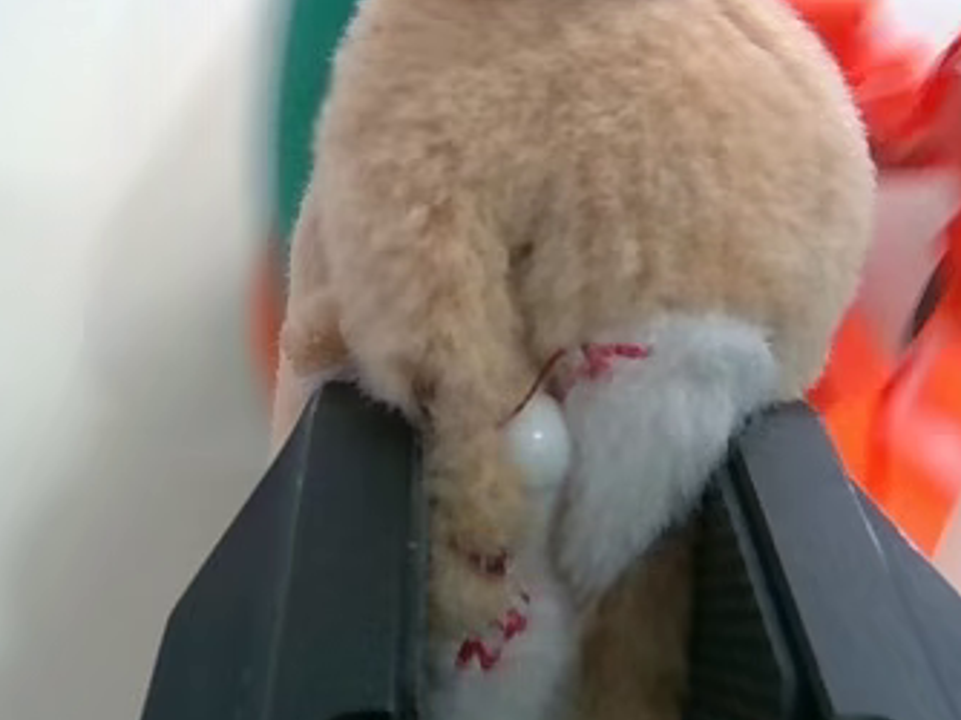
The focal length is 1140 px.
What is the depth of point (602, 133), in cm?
7.5
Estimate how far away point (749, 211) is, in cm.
7.6
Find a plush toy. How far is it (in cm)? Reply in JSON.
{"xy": [582, 211], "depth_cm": 7.4}
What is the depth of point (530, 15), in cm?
8.0
